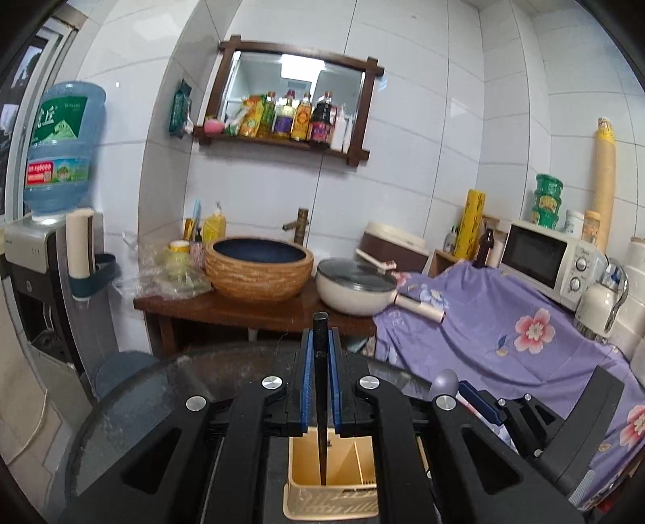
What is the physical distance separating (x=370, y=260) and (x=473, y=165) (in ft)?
3.099

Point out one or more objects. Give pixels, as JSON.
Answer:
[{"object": "spoon", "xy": [444, 383]}, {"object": "water dispenser", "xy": [36, 250]}, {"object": "beige plastic utensil basket", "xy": [306, 456]}, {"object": "long thin black utensil", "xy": [321, 395]}, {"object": "round glass table", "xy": [161, 387]}]

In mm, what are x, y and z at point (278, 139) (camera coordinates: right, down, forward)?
(-175, -527, 880)

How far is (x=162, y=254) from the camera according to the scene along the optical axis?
0.687 metres

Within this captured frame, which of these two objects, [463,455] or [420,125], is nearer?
[463,455]

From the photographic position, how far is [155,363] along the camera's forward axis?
411 mm

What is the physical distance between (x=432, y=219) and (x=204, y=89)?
1293 mm

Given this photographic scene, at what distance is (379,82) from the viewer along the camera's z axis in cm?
91.6

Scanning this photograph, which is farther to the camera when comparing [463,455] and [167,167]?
[167,167]

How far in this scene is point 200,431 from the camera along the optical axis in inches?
2.08

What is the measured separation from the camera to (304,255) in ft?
2.972

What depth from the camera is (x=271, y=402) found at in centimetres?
7.2

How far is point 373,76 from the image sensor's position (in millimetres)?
872

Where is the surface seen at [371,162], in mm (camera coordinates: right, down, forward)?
(230, -504, 1053)

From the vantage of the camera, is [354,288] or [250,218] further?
[250,218]

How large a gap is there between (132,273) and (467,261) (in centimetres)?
136.5

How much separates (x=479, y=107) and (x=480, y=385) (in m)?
1.459

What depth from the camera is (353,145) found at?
3.213 ft
